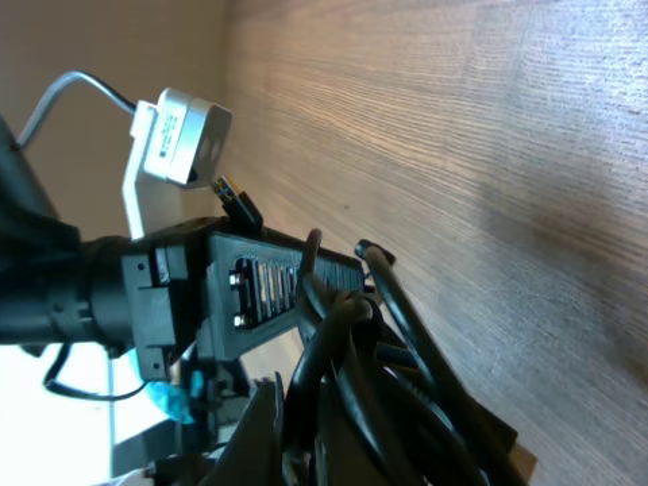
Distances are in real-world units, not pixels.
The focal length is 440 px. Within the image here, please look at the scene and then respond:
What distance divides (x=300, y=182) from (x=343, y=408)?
0.403 m

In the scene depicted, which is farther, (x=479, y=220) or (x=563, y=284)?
(x=479, y=220)

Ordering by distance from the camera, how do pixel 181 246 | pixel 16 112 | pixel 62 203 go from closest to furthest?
pixel 181 246 → pixel 16 112 → pixel 62 203

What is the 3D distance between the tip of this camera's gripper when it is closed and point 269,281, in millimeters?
111

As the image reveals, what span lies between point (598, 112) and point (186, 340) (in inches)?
8.02

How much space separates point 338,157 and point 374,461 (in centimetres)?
34.5

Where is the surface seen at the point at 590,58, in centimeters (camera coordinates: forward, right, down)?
(19.4, 11.4, -7.9)

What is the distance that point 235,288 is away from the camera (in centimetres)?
20.0

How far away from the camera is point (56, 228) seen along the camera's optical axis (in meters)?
0.209

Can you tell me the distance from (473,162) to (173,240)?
171 mm

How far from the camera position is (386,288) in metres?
0.117

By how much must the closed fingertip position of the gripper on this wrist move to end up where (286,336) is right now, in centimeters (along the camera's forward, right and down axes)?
(42.5, -3.9, 7.7)

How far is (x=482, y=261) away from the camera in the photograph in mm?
250

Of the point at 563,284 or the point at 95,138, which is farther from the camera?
the point at 95,138

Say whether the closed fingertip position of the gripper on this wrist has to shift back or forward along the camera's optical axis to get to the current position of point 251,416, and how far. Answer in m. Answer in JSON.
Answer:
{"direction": "back", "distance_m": 0.021}

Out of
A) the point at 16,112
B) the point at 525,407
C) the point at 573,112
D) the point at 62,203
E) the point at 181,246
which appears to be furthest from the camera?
the point at 62,203

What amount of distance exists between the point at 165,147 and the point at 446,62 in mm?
179

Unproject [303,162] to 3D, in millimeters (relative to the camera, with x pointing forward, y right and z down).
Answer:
(460, -23, -84)

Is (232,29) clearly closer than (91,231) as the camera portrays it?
Yes

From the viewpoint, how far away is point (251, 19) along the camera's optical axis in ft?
1.976

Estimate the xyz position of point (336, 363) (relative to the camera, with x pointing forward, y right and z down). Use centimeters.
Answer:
(8.8, 0.2, 2.4)

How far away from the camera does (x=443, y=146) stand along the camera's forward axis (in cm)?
27.6

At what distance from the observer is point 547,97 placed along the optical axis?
0.696 ft

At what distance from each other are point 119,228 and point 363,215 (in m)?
0.603

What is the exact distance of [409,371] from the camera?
115mm

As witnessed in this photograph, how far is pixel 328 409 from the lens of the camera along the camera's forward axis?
78mm

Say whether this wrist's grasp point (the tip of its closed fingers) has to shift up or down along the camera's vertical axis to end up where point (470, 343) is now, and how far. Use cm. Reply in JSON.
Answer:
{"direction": "down", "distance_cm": 2.4}
